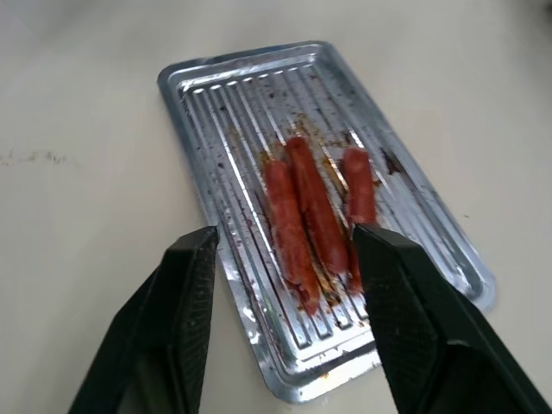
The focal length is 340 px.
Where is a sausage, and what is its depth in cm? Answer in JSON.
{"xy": [288, 232], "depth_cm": 18.9}
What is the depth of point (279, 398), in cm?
17.0
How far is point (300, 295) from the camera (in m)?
0.190
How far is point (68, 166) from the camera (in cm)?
23.7
